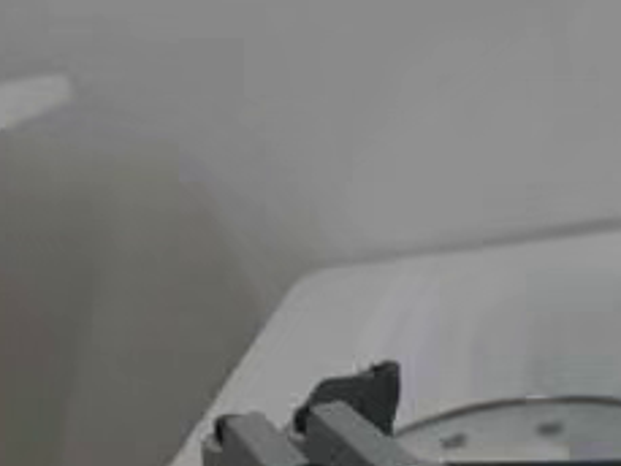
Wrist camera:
Need depth of the spot at pixel (82, 85) from the camera. roughly 31.4 inches
What's the depth to the spot at pixel (212, 71)? roughly 30.0 inches
I need to know: is the spot at pixel (237, 41) over 20 inches from the camera? Yes or no? yes
What depth would a depth sensor at the camera report for the spot at pixel (418, 361)? roughly 23.4 inches
Find the distance between the spot at pixel (261, 337) and the camera. roughly 27.3 inches
Distance of the spot at pixel (74, 128) relative to the spot at pixel (261, 337)? roughly 10.3 inches
Give me the direct distance from the spot at pixel (212, 71) to the spot at pixel (286, 212). roughly 5.2 inches
